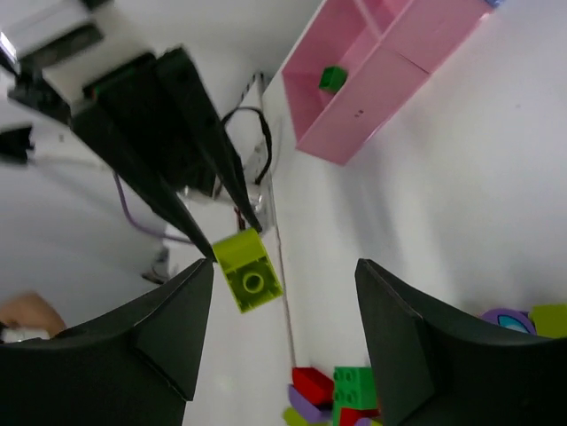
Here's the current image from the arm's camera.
<question>Would moving the green brick near 355,390 a bit to the left, as the camera sees it, bring it sideways closer to the green studded block near 241,253?</question>
<answer>Yes.</answer>
<question>Would pushing the green studded block near 241,253 to the right, as seen from the camera, move it toward the green brick near 355,390?</question>
<answer>Yes.</answer>
